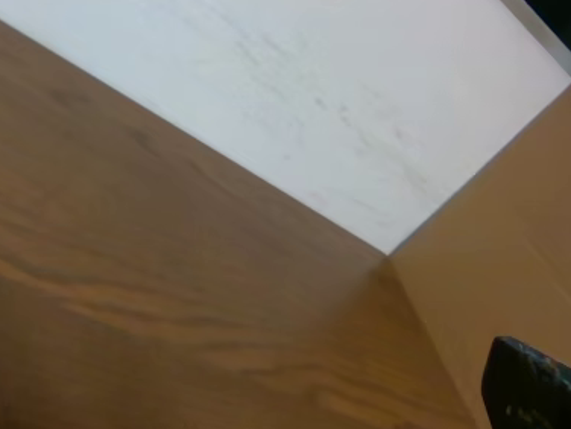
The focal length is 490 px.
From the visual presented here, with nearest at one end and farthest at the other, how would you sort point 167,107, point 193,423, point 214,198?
point 193,423
point 214,198
point 167,107

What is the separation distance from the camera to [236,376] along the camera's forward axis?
355 millimetres

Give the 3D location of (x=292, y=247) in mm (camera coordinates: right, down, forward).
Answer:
(6, 38, 580)

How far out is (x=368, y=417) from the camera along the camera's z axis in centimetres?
43.7

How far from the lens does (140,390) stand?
288 mm

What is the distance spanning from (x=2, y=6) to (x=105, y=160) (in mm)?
225

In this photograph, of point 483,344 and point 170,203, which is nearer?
point 170,203

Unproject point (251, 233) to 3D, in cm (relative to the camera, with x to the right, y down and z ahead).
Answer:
(-3.8, 2.0, 53.2)

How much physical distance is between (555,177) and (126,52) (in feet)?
1.777

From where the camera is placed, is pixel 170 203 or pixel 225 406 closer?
pixel 225 406

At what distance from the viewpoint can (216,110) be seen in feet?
1.994

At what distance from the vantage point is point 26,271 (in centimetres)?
28.9

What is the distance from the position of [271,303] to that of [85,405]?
0.225 metres

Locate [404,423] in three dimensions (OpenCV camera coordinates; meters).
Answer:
(0.107, 0.191, 0.469)

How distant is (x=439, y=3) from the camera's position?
1.951 ft

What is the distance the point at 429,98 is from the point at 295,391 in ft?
1.426

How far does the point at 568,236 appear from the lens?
1.970 feet

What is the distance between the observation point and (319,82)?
617 mm

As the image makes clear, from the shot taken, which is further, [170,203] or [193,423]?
[170,203]

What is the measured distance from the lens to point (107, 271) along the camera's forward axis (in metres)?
0.339

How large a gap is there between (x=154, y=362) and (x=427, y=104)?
0.506m

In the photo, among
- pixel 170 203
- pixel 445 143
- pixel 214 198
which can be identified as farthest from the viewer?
pixel 445 143

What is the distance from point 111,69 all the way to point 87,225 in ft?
0.875
